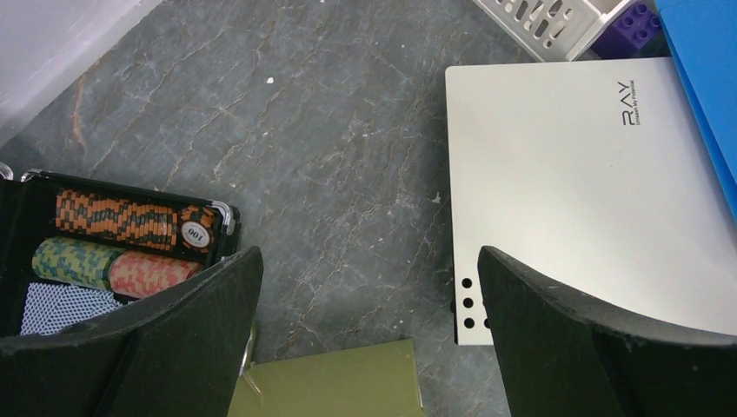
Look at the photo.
Q1. how far do the fingers have to go forward to get to the small purple brick
A) 716 millimetres
B) 415 millimetres
C) 1238 millimetres
D) 240 millimetres
A1. D

Q2. Which way should the end effector shift to line up with the small purple brick, left or right?
A) right
B) left
A2. A

